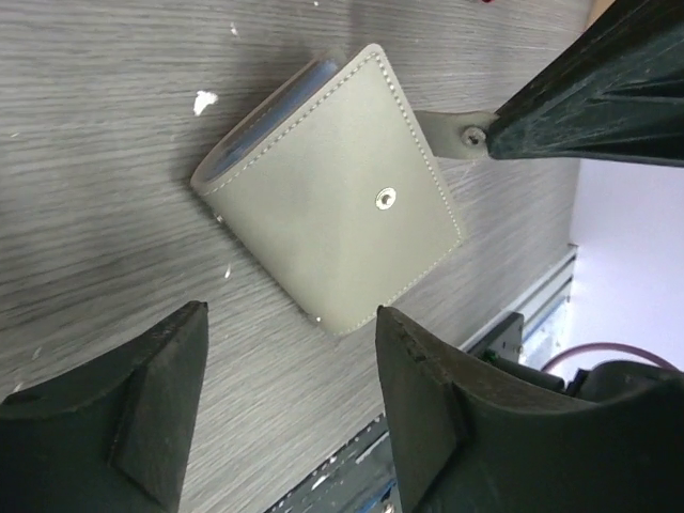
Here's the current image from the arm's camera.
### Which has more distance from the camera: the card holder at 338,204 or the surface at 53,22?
the card holder at 338,204

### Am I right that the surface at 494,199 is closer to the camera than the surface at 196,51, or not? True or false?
false

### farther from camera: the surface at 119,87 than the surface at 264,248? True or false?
false

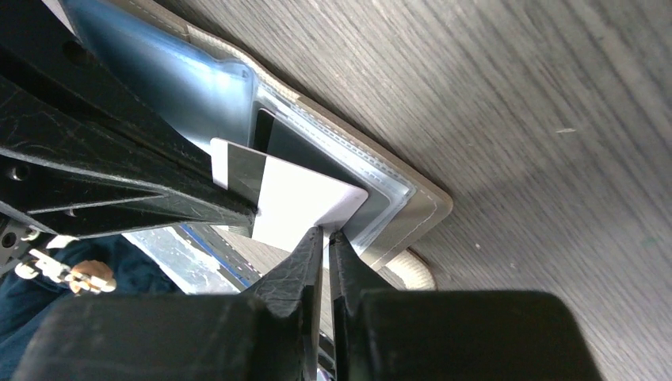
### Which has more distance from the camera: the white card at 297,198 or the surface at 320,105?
the white card at 297,198

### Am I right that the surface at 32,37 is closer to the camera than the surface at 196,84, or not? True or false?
true

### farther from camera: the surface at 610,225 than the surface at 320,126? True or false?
false

